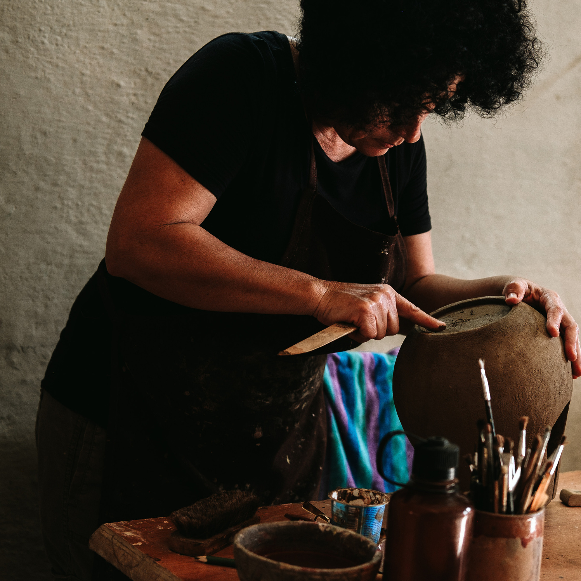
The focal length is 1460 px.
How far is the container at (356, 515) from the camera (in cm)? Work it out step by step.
Edge pixels: (330, 497), (390, 497)
True span parallel to the image plane ~ 6.1 cm
Span in pixels = 390 - 330 = 60 px
Depth = focal length * true span / span in pixels = 1460 * 6.1 / 60 = 148.4 cm
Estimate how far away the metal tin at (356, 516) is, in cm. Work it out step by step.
Edge pixels: (330, 497), (390, 497)
True span parallel to the image plane ~ 6.2 cm
Span in pixels = 390 - 330 = 60 px
Depth = focal length * true span / span in pixels = 1460 * 6.2 / 60 = 150.9 cm
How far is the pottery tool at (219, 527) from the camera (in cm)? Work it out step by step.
Edge pixels: (168, 543), (259, 503)
True span parallel to the image plane ~ 10.1 cm
Span in pixels = sqrt((259 - 168)**2 + (543 - 503)**2) = 99 px
Depth = focal length * true span / span in pixels = 1460 * 10.1 / 99 = 148.9 cm
